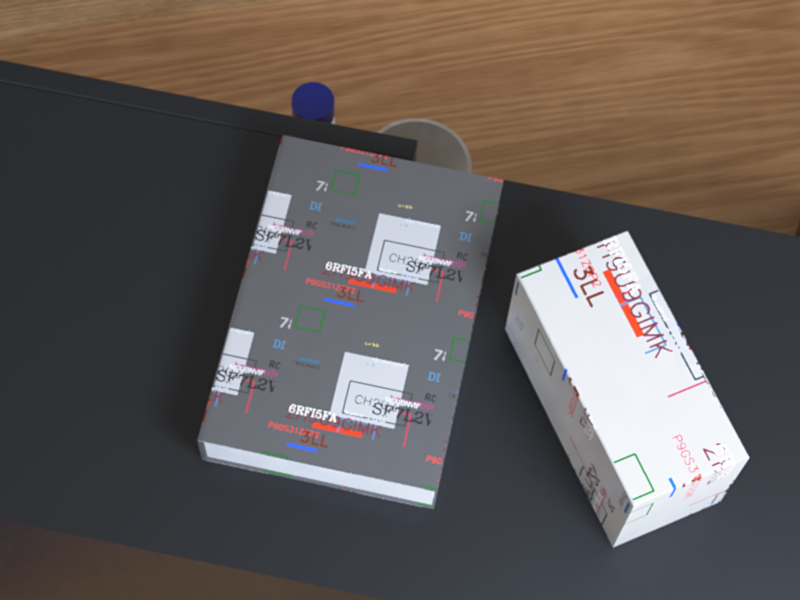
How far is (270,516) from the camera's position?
898 mm

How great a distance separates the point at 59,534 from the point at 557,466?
0.262 metres

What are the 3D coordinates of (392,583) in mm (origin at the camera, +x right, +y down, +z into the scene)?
(-4, 145, 886)

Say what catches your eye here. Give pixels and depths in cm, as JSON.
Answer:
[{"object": "book", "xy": [353, 322], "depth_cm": 90.9}]

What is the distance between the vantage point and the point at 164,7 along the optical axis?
2.255 metres

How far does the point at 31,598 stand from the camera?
3.484 feet

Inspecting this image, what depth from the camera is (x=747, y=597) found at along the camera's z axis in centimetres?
88.7

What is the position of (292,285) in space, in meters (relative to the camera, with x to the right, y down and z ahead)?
(-0.057, -0.008, 0.917)

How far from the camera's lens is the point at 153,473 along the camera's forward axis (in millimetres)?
906

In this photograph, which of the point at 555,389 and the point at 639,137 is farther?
the point at 639,137

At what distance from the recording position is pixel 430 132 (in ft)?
4.500

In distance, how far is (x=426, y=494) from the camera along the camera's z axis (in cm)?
88.8

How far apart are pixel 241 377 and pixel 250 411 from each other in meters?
0.019

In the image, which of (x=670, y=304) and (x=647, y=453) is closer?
(x=647, y=453)

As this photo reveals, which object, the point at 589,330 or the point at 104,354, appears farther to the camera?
the point at 104,354

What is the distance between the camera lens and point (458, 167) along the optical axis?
1.374 m

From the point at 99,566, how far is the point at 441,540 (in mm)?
193

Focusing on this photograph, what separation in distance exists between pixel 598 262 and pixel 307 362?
0.521 ft
